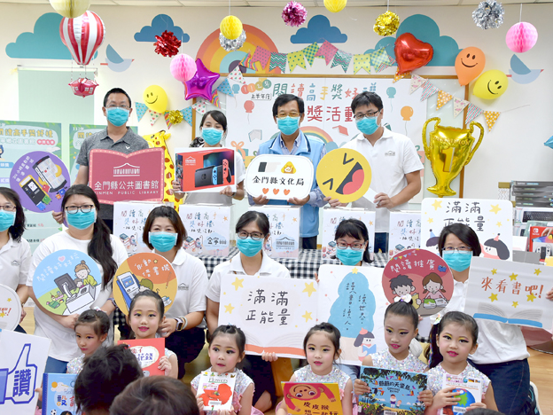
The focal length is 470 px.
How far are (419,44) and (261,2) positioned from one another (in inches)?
72.8

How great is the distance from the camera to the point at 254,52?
18.1ft

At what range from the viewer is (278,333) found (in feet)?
7.42

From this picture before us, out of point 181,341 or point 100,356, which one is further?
point 181,341

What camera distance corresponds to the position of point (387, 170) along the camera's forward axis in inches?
124

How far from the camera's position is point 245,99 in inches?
217

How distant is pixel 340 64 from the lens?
5419 mm

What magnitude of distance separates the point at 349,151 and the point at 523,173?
11.2 feet

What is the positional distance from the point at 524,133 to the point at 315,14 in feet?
8.97

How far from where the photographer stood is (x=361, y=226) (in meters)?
2.57

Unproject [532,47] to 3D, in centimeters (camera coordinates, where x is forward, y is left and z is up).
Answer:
(493, -267, 167)

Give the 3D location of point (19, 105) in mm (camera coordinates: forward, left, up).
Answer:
(5780, 3233, 1278)

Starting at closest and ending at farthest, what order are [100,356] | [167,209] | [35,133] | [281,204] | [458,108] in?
[100,356], [167,209], [281,204], [35,133], [458,108]

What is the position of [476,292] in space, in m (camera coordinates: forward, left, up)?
(2.17, -0.92, -0.39)

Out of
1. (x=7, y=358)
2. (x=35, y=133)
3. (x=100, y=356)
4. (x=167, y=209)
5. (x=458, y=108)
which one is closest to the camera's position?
(x=100, y=356)

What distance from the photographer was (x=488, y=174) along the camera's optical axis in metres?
5.37

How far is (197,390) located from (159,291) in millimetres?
584

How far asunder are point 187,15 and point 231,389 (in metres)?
4.85

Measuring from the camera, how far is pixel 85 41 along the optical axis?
3.87 meters

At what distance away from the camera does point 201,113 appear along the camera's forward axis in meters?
5.62

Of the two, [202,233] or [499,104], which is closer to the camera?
[202,233]

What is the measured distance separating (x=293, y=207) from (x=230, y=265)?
1.92 ft

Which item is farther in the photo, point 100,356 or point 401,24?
point 401,24
